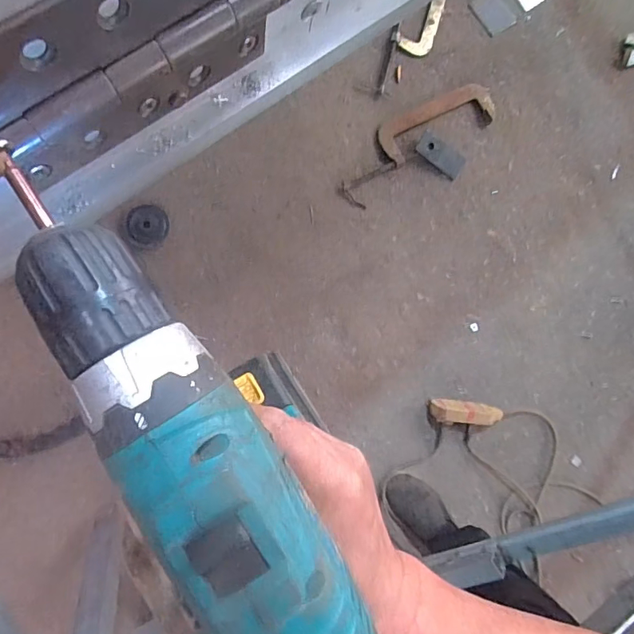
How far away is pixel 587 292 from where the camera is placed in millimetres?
1240

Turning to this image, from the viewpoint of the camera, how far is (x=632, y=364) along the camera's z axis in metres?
1.261

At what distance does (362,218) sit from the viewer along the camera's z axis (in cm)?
117.7

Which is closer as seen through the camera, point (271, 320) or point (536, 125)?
point (271, 320)

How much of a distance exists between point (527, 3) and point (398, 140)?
1.857ft

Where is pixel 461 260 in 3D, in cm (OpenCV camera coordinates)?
(36.4, -14.2, 120.9)

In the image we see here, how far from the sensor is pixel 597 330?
1243mm

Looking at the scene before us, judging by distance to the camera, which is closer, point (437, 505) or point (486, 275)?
point (437, 505)

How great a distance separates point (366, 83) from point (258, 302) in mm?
621

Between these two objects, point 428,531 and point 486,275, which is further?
point 486,275

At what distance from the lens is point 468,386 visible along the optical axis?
1.189 metres

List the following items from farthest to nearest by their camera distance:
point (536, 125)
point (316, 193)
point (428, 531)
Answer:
point (536, 125), point (316, 193), point (428, 531)

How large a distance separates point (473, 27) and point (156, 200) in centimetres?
95.0

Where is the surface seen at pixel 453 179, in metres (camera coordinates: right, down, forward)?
(0.343, -0.345, 1.199)

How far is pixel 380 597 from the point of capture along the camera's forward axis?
0.707 feet

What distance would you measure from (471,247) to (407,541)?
72.4cm

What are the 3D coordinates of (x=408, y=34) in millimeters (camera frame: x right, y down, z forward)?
(237, -733, 1243)

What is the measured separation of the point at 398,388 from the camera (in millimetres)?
1151

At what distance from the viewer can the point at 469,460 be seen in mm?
1158

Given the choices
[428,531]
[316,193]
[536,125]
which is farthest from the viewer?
[536,125]

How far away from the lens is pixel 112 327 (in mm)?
149

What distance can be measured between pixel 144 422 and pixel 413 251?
1.101 metres

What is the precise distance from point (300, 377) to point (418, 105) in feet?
2.438
